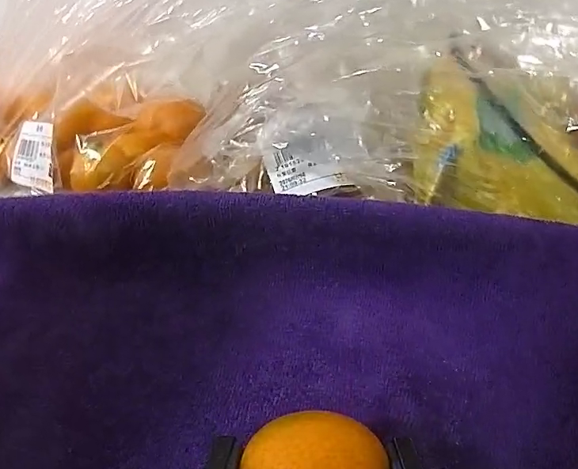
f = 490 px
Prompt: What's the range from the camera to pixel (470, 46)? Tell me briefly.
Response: Measured from the camera, pixel (470, 46) is 18.7 cm away.

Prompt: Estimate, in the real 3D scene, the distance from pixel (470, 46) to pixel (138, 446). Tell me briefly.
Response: Measured point to point, pixel (470, 46) and pixel (138, 446) are 19.8 cm apart.

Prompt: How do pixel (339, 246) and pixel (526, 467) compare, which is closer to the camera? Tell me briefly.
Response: Of pixel (339, 246) and pixel (526, 467), the lower depth value goes to pixel (526, 467).

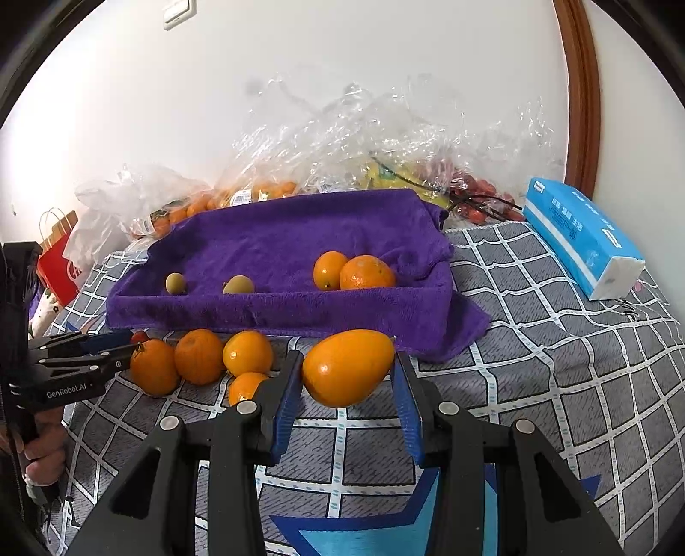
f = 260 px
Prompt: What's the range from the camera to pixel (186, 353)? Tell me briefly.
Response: Measured from the camera, pixel (186, 353) is 15.5 cm away.

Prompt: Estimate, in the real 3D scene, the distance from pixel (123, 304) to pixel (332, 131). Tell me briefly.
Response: Measured point to point, pixel (123, 304) and pixel (332, 131) are 37.2 cm apart.

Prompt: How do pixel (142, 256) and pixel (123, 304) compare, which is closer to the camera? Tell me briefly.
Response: Of pixel (142, 256) and pixel (123, 304), the lower depth value goes to pixel (123, 304).

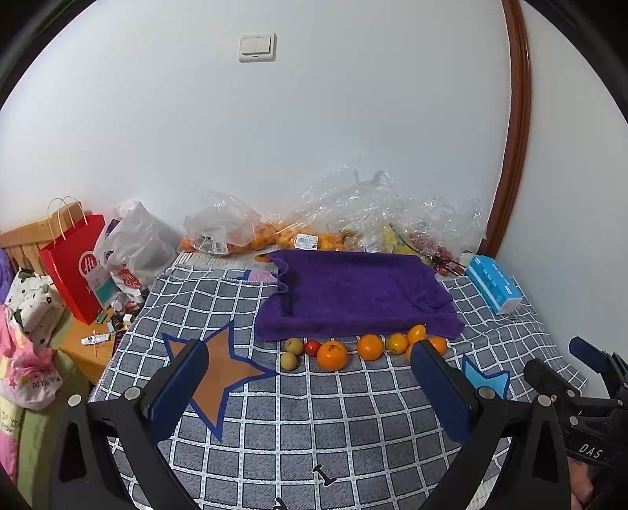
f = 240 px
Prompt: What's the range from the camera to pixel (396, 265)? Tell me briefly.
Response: Measured from the camera, pixel (396, 265) is 54.0 cm away.

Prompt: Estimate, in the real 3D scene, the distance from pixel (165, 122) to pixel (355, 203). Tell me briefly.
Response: Measured point to point, pixel (165, 122) and pixel (355, 203) are 55.4 cm apart.

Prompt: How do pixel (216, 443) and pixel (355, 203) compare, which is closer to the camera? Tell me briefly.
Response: Of pixel (216, 443) and pixel (355, 203), the lower depth value goes to pixel (216, 443).

